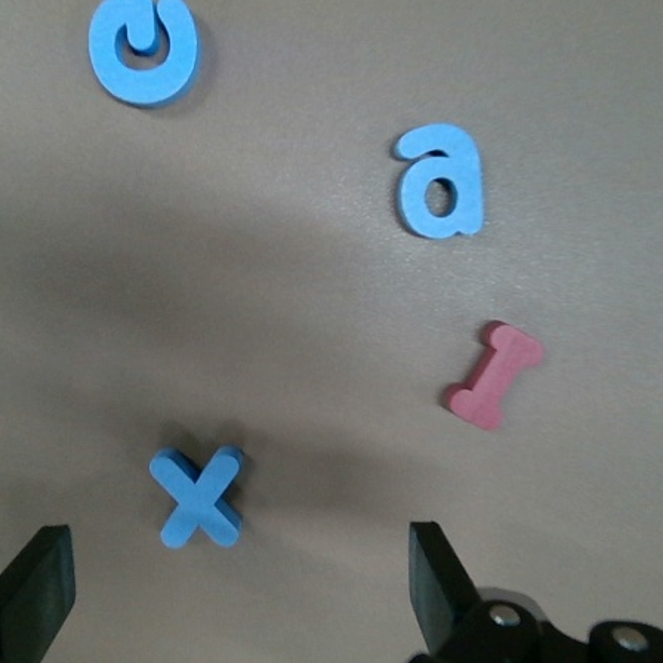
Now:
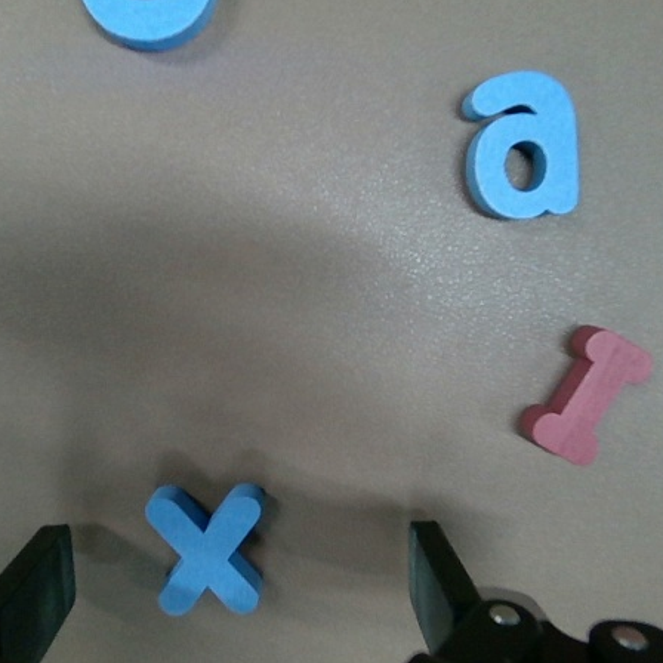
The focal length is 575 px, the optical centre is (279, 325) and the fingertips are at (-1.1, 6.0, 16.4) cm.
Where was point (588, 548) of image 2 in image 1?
[499, 496]
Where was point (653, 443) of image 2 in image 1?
[547, 414]
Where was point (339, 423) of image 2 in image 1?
[301, 397]
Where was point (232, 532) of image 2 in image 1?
[217, 484]
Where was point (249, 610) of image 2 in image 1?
[231, 543]
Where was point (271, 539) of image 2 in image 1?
[248, 486]
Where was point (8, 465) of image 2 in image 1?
[42, 432]
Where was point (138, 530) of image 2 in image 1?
[145, 481]
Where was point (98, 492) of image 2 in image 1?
[112, 451]
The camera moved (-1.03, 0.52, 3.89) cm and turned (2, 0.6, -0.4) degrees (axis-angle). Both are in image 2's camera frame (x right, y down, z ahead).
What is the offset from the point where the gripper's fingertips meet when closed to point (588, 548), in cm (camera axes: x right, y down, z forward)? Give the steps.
Same point in image 1: (499, 496)
Lens distortion: small
Corrected for the turn = (499, 496) rotated by (-2, -0.6, 0.4) degrees = (493, 519)
Disparity in x = 493 − 588 = -95 px
Pixels from centre = 493 − 279 = 214 px
Depth = (focal length × move right − pixels from centre × move ahead) / disparity = (575 × (-1.03) − 214 × 3.89) / (-95) = (-592.25 − 832.46) / (-95) = -1424.71 / (-95) = 15.0 cm
Right of the camera ≈ 8.2 cm
Down from the camera ≈ 5.9 cm
Offset = (right, down, depth) − fingertips = (8.2, 5.9, 15.0) − (-1.1, 6.0, 16.4) = (9.3, -0.1, -1.4) cm
If I closed now, would that point be between the fingertips? no
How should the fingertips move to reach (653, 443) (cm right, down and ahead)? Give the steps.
Same point in image 1: (547, 414)
Lens distortion: small
Corrected for the turn = (547, 414) rotated by (-2, -0.6, 0.4) degrees = (541, 436)
Disparity in x = 541 − 653 = -112 px
Pixels from centre = 541 − 279 = 262 px
Depth = (focal length × move right − pixels from centre × move ahead) / disparity = (575 × (-1.03) − 262 × 3.89) / (-112) = (-592.25 − 1019.18) / (-112) = -1611.43 / (-112) = 14.4 cm
Right of the camera = (x − centre x) × depth / focal length = (653 − 279) × 14.4 / 575 = 9.4 cm
Down from the camera = (y − centre y) × depth / focal length = (443 − 325) × 14.4 / 575 = 3.0 cm
Offset = (right, down, depth) − fingertips = (9.4, 3.0, 14.4) − (-1.1, 6.0, 16.4) = (10.5, -3.0, -2.0) cm
If I closed now, would that point be between the fingertips? no
